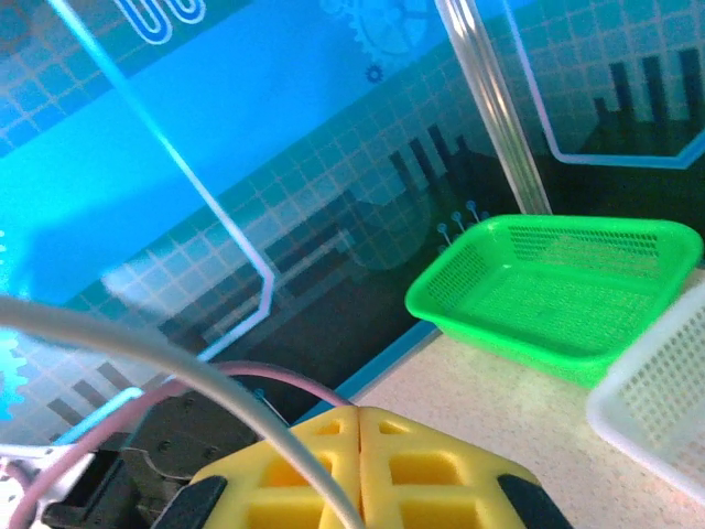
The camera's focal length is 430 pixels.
Prompt: distance the white basket at [661, 408] and point [21, 90]
Response: 32.2in

Prompt: Need the closer of the white basket at [661, 408] and the green basket at [562, 292] to the camera.
Response: the white basket

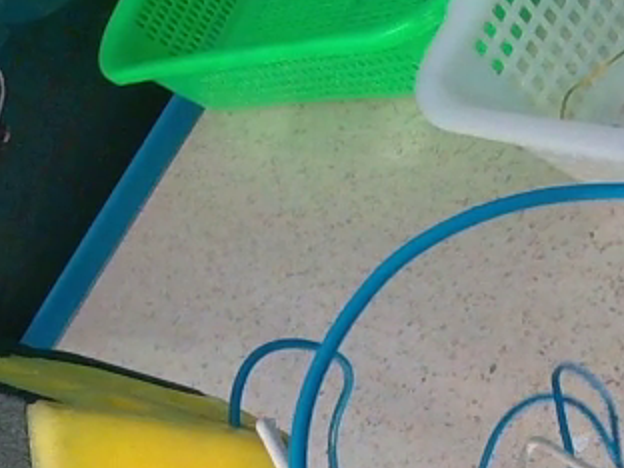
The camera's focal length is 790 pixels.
Prompt: distance point [617, 335] and point [543, 379]
Response: 1.6in

Prompt: Need the closer of point [543, 379] and point [321, 163] to the camera.
Response: point [543, 379]

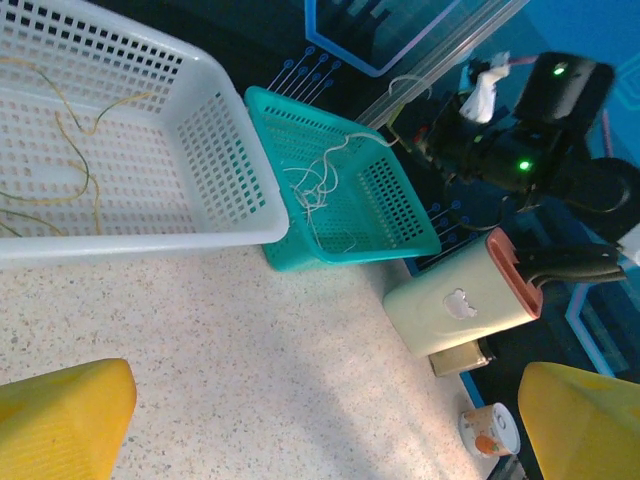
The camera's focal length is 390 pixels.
Prompt: distance the cream knife block at [466, 300] and the small can at [489, 429]
Response: 8.3in

Prompt: Need the closer of point [182, 321] and the small can at [489, 429] to the camera.
Response: point [182, 321]

